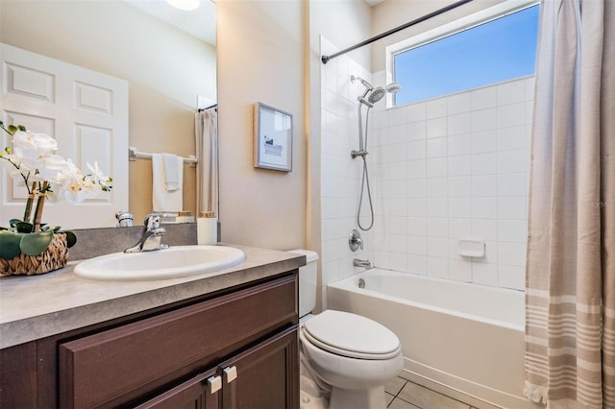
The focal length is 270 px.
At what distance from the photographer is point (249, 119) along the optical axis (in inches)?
59.5

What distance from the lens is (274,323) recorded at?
2.80 feet

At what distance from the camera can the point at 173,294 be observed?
614 mm

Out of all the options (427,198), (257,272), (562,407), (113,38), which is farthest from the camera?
(427,198)

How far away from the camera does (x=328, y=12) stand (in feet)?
6.69

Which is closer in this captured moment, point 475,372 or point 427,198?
point 475,372

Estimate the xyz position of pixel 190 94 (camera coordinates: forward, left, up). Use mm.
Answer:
(1268, 539, 508)

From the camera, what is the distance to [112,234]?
0.99 meters

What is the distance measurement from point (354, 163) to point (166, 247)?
166 centimetres

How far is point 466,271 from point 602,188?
111 cm

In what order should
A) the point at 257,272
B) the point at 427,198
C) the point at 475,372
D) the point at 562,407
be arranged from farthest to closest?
the point at 427,198 > the point at 475,372 > the point at 562,407 > the point at 257,272

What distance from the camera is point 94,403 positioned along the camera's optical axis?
1.64 ft

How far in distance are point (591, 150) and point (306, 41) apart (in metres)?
1.66

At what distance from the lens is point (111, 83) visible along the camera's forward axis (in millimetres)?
1023

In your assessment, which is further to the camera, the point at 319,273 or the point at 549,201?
the point at 319,273

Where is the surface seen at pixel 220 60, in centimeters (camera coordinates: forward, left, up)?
(138, 44, 72)

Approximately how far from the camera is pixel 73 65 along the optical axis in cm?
93

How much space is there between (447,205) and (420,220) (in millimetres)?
241

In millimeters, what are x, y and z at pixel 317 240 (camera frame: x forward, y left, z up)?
(1905, -70, -250)

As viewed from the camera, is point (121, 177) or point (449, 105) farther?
point (449, 105)

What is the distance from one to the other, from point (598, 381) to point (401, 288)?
1241mm

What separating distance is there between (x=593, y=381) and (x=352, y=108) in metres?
2.08

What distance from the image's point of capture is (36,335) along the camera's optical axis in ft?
1.45
